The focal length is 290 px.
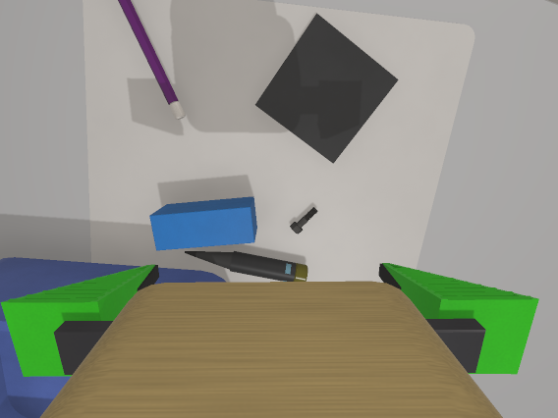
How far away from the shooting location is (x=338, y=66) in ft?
0.73

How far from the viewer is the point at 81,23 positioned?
0.704 ft

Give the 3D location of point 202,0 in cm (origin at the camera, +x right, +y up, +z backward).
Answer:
(-5.8, 15.7, -21.2)

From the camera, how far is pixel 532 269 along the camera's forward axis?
0.27 meters

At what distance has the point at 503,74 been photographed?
23.0cm

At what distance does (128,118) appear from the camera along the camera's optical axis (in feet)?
0.76

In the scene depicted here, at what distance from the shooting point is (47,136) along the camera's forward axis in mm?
236

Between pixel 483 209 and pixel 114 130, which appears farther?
pixel 483 209

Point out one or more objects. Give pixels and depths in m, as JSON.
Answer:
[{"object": "bolt", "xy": [303, 221], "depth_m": 0.250}, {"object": "marker", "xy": [255, 265], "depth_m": 0.250}, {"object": "pencil", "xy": [143, 41], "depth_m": 0.211}, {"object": "tile", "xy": [325, 89], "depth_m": 0.227}, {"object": "block", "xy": [204, 224], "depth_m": 0.218}]

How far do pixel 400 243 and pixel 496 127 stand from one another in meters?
0.12

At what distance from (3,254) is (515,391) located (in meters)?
0.52

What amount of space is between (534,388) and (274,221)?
31.5 cm

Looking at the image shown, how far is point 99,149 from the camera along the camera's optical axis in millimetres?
239

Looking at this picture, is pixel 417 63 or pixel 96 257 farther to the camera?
pixel 96 257

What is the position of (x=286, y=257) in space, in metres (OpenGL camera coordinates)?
(0.006, -0.045, -0.267)

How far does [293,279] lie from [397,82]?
0.18 m

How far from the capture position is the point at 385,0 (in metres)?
0.21

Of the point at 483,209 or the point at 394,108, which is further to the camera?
the point at 483,209
